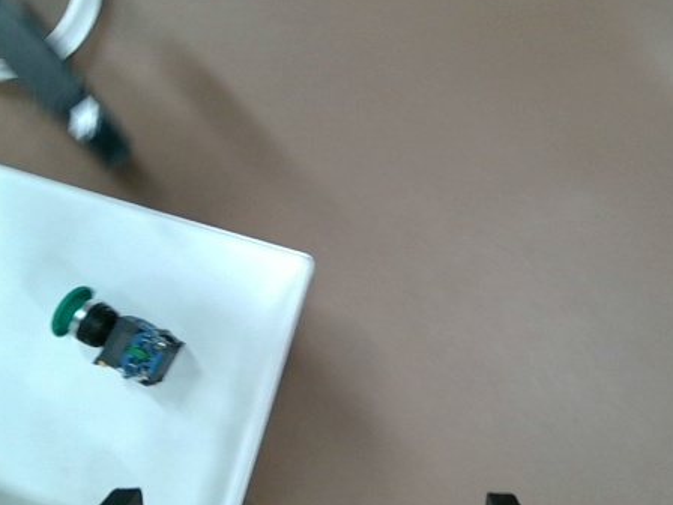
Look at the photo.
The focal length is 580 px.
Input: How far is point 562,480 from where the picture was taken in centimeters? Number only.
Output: 43.6
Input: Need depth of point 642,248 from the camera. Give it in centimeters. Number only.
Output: 44.6
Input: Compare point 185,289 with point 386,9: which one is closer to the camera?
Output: point 185,289
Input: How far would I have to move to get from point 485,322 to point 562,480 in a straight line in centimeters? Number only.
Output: 13.7
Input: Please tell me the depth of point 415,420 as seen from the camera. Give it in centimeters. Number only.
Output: 45.2
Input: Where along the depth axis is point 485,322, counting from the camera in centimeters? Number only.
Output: 45.4
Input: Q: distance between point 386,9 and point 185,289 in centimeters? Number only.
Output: 27.7
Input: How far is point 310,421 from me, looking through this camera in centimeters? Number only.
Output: 46.1
